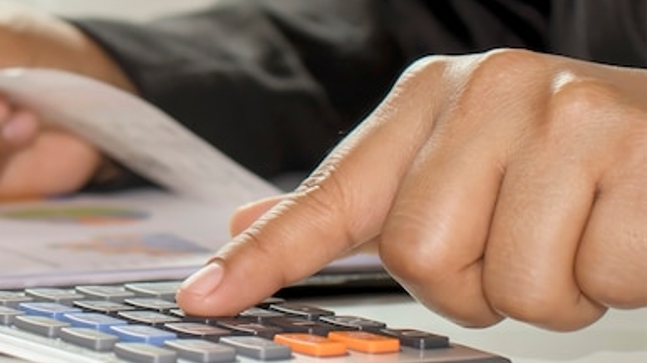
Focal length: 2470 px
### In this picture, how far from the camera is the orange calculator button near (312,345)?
Roughly 56cm.

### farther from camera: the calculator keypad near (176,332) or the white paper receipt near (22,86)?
I think the white paper receipt.

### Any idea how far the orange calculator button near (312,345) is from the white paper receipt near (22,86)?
Roughly 29cm.

